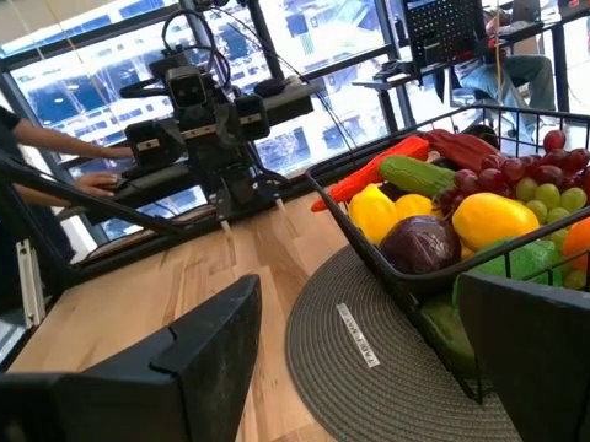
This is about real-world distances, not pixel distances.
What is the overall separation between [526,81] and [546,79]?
0.206 metres

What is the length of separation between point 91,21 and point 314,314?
3.179 m

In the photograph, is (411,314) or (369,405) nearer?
(369,405)

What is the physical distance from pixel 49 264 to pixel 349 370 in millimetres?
614

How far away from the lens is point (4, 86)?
2.839 meters

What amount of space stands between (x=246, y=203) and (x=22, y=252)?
376mm

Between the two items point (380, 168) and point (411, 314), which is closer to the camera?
point (411, 314)

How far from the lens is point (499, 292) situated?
83mm

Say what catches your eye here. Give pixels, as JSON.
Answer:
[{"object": "basket", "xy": [514, 233]}]

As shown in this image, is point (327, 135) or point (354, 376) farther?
point (327, 135)

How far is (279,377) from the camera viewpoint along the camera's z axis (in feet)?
1.155

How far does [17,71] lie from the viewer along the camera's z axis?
287.1cm

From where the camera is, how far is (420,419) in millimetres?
267

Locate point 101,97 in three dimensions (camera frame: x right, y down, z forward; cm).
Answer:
(-140.1, -90.0, 300.1)

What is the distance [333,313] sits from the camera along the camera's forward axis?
405mm

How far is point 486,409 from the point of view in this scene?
0.834ft

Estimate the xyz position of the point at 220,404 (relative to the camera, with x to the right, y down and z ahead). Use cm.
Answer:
(-1.4, 3.4, 7.5)

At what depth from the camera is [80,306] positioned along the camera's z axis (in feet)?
2.135
